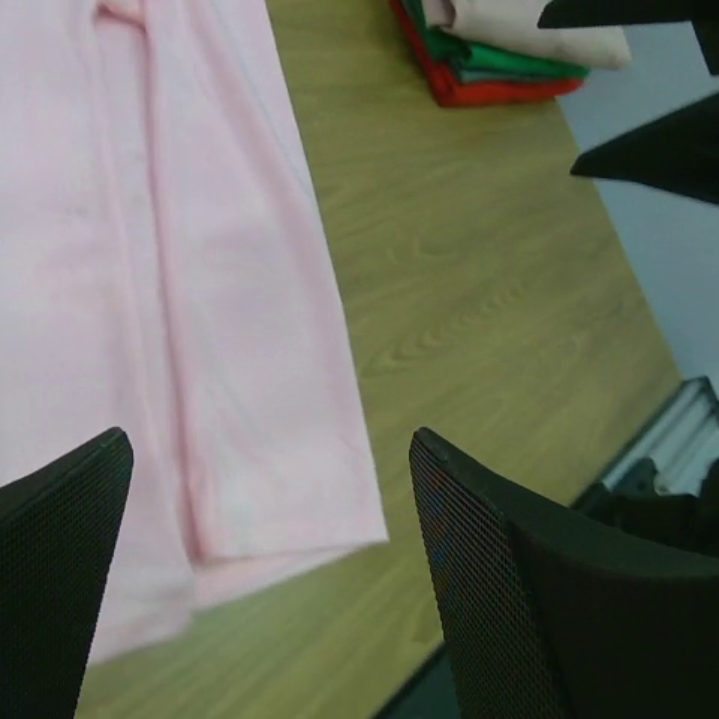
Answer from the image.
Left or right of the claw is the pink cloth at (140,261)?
left

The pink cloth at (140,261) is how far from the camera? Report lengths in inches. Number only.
13

